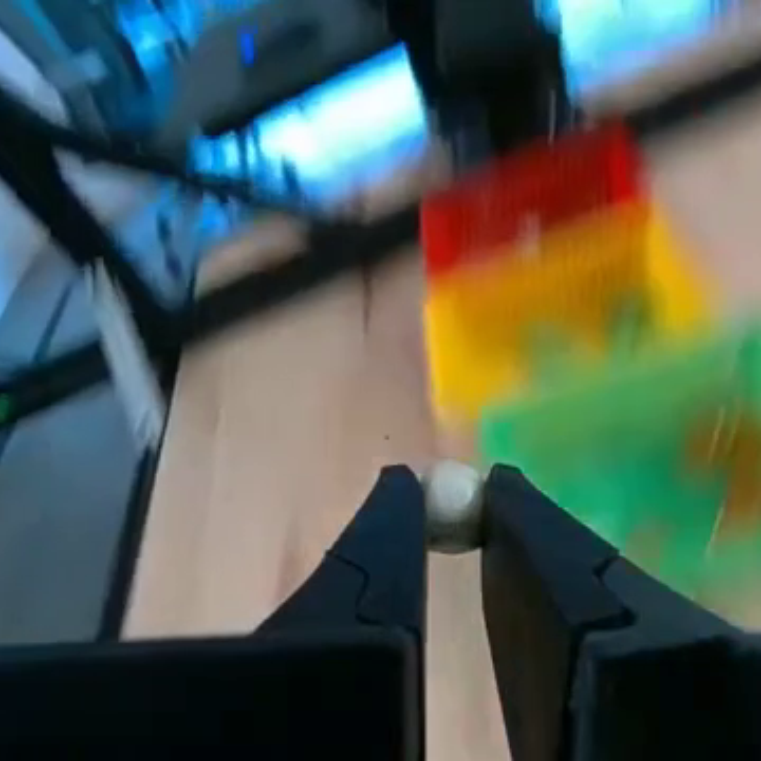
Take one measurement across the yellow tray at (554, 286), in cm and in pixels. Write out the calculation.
True size: about 15.8 cm
Edge pixels: (428, 361), (683, 254)
Apparent size = sqrt((683 - 428)^2 + (361 - 254)^2) = 277 px
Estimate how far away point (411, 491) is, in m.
0.095
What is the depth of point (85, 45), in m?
2.446
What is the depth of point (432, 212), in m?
0.517
